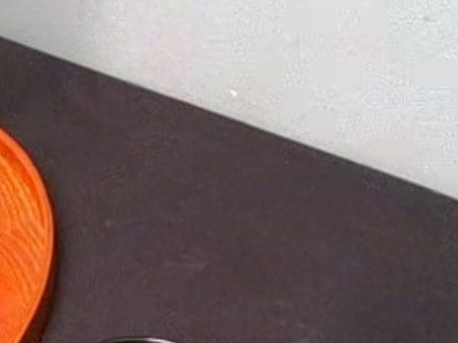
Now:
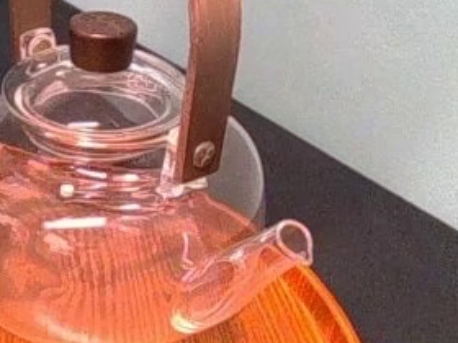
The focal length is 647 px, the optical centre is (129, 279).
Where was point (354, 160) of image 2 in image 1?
[53, 48]
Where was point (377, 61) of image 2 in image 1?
out of view
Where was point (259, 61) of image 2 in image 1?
out of view
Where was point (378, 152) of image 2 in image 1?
[67, 36]
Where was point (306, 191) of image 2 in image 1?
[11, 78]
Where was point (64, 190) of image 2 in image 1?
out of view
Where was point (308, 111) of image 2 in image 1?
[8, 14]
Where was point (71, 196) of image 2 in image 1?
out of view
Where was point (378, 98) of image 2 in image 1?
out of view
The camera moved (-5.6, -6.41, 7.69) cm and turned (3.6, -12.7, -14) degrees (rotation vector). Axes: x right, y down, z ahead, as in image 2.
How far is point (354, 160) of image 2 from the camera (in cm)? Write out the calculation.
Same point in image 1: (53, 48)
Lens distortion: small
Without the rotation = (53, 48) rotated by (-3.6, 12.7, 14) degrees = (248, 97)
Disparity in x = 248 - 354 = -106 px
Pixels from centre = 248 - 129 = 119 px
Depth = (focal length · move right - pixels from centre · move ahead) / disparity = (647 · (-5.6) - 119 · 7.69) / (-106) = (-3623.2 - 915.11) / (-106) = -4538.31 / (-106) = 42.8 cm
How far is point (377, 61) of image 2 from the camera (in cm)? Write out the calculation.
Same point in image 1: out of view, so can't triangulate
Depth by eye ≈ 38.5 cm
